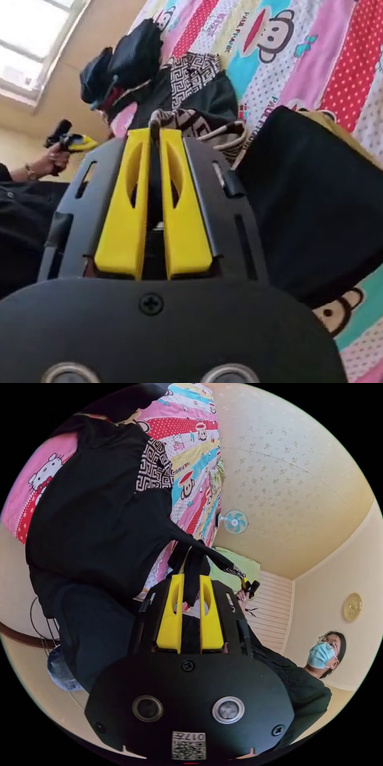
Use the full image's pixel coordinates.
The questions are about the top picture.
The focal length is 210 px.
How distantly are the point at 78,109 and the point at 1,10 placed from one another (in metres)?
1.264

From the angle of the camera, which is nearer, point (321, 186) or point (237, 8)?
point (321, 186)

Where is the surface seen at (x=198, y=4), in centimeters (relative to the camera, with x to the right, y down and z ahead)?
(7.3, -88.3, 77.9)

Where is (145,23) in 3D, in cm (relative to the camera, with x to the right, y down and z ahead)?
(-22.3, -88.7, 89.1)

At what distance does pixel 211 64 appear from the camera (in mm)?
693

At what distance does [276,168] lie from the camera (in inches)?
14.31

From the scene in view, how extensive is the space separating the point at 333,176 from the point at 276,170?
0.097 m

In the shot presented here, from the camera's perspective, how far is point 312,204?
318 mm

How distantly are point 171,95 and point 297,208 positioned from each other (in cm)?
68.3

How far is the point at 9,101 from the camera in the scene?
4.477 feet

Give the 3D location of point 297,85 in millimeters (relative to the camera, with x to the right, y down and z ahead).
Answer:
(307, -271, 514)

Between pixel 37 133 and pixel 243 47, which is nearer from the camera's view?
pixel 243 47

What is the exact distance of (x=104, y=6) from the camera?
1.246m

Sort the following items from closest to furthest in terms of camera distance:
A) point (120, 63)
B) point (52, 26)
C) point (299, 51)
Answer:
1. point (299, 51)
2. point (120, 63)
3. point (52, 26)

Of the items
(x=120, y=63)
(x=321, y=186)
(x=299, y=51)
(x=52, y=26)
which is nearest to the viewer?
(x=321, y=186)

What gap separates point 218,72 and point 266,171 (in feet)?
1.543

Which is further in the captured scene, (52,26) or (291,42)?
(52,26)

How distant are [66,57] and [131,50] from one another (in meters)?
1.066

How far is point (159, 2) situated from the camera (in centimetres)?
99.6

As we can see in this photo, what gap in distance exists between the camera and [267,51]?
56.9 cm

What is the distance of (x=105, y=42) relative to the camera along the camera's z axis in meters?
1.476

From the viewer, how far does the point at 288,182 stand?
1.139ft

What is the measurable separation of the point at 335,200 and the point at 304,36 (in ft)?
1.679
